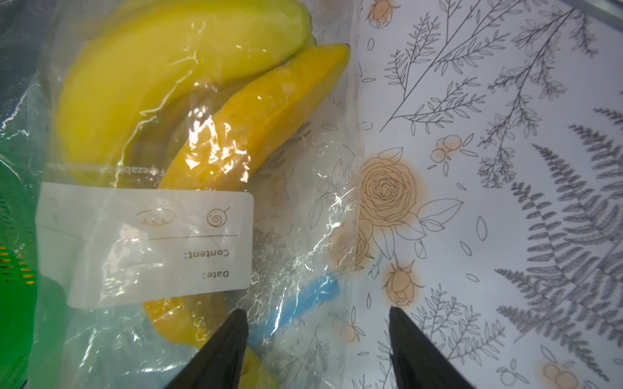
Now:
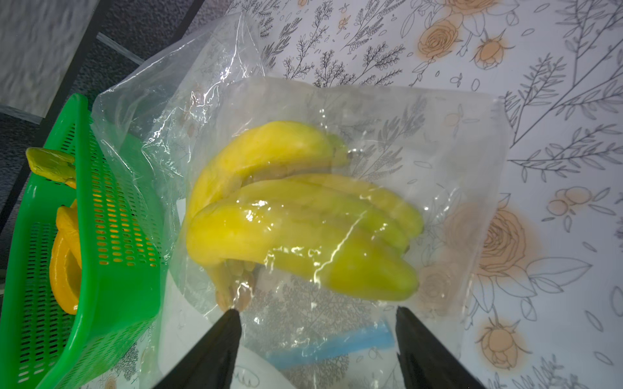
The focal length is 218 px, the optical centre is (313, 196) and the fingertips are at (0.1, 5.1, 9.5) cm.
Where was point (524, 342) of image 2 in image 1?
[418, 278]
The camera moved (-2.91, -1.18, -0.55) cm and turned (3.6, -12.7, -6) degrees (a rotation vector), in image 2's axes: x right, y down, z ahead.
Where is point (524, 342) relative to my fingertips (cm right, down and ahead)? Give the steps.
Same point in image 1: (418, 278)
Lens distortion: small
With the camera's turn undone = (418, 278) rotated by (-3.6, 12.7, 6) degrees = (478, 323)
Shift in x = 478 - 524 = -46 px
Pixels from centre = 478 - 313 = 165 px
Depth = (focal length * move right - pixels from centre * move ahead) / shift = (218 * (-2.91) - 165 * (-0.55)) / (-46) = (-634.38 - (-90.75)) / (-46) = -543.63 / (-46) = 11.8 cm
Right of the camera: about 11.4 cm
Down from the camera: about 7.4 cm
Offset = (right, down, depth) - fingertips = (11.4, 7.4, 11.8) - (0.1, 5.1, 9.5) = (11.3, 2.3, 2.3) cm
Would the fingertips close on that exact spot? no
